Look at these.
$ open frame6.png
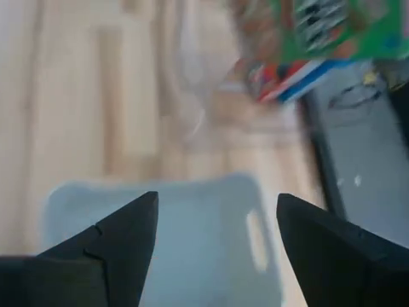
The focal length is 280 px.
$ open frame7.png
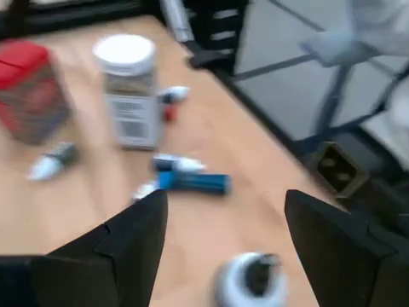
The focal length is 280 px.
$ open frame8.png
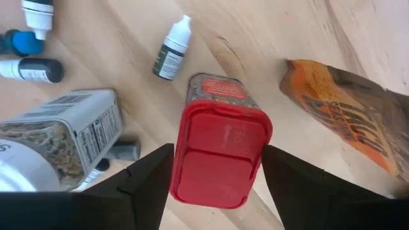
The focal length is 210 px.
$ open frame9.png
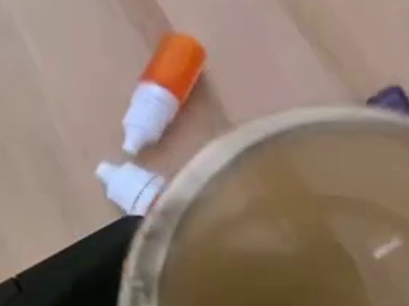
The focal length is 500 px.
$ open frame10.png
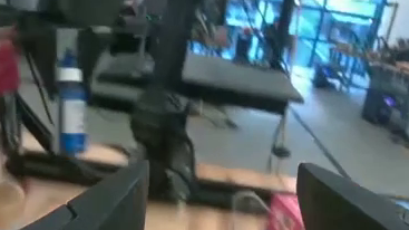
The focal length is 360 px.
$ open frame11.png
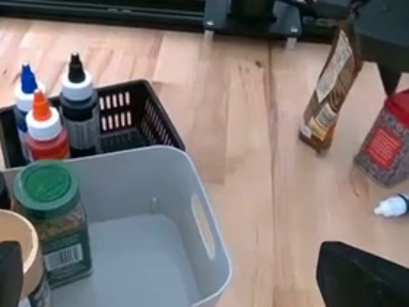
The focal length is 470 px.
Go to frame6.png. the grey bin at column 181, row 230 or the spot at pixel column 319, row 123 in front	The grey bin at column 181, row 230
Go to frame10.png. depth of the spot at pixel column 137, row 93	107.6 cm
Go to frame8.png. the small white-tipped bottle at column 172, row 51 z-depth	15.4 cm
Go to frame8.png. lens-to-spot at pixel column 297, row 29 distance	16.1 cm
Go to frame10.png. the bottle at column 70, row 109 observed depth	39.0 cm
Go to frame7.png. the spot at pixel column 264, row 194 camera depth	26.6 cm
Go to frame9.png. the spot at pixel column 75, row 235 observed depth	17.9 cm
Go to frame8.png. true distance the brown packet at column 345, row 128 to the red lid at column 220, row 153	7.0 cm
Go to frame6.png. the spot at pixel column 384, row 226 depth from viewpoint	170.2 cm
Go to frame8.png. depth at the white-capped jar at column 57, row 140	11.0 cm
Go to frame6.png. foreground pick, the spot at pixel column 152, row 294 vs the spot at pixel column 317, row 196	The spot at pixel column 152, row 294
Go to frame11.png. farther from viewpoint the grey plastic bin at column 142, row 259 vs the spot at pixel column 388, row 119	The spot at pixel column 388, row 119
